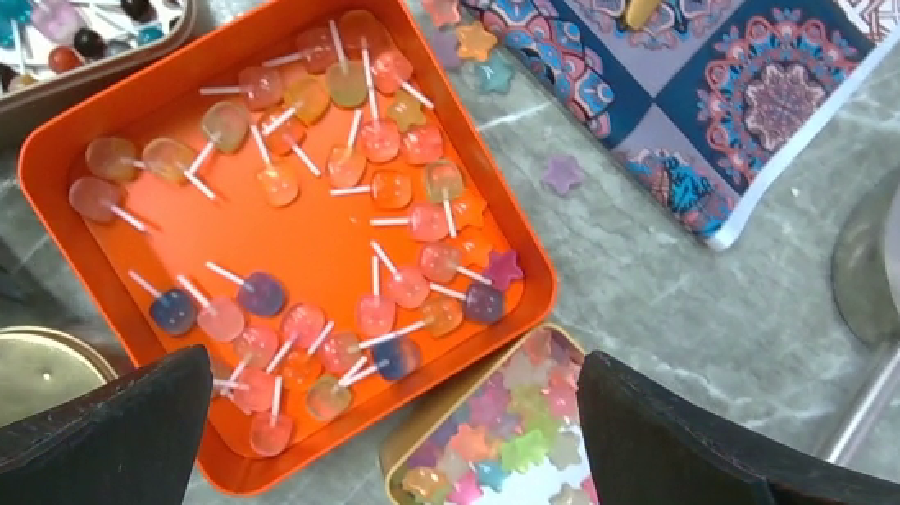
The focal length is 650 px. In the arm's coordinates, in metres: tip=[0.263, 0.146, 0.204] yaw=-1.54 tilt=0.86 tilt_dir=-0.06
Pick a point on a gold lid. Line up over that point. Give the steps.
Gold lid: at (15, 371)
Where the gripper would land: (368, 313)
Error right in the picture ≈ -0.147 m
Error up in the picture ≈ -0.018 m
Picture right, in the arm's axes = (cos(yaw), sin(yaw)) = (cos(-1.54), sin(-1.54)) = (0.031, -1.000)
Picture up, in the arm's axes = (-sin(yaw), cos(yaw)) = (1.000, 0.031)
Move = error right · picture right + error up · picture up = -0.147 · (0.031, -1.000) + (-0.018) · (1.000, 0.031) = (-0.023, 0.146) m
Target = tip + move = (0.263, 0.146) + (-0.023, 0.146) = (0.240, 0.292) m
Distance to move = √((-0.023)² + 0.146²) = 0.148 m
Lined up before moving (within 0.02 m)? 0.148 ≥ 0.02, so no
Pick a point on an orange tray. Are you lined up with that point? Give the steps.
Orange tray: at (310, 243)
Where the gripper would land: (368, 313)
Error right in the picture ≈ -0.030 m
Error up in the picture ≈ 0.037 m
Picture right, in the arm's axes = (cos(yaw), sin(yaw)) = (cos(-1.54), sin(-1.54)) = (0.031, -1.000)
Picture up, in the arm's axes = (-sin(yaw), cos(yaw)) = (1.000, 0.031)
Move = error right · picture right + error up · picture up = -0.030 · (0.031, -1.000) + 0.037 · (1.000, 0.031) = (0.036, 0.031) m
Target = tip + move = (0.263, 0.146) + (0.036, 0.031) = (0.299, 0.177) m
Distance to move = √(0.036² + 0.031²) = 0.048 m
Lined up (within 0.02 m)? 0.048 ≥ 0.02, so no
